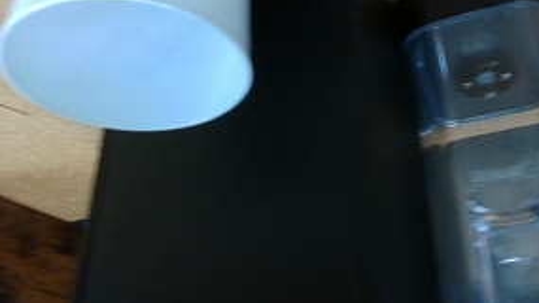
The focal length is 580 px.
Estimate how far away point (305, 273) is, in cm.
18.7
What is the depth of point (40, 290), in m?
0.563
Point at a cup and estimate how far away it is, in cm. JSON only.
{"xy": [129, 40], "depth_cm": 21.3}
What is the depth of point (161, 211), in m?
0.220
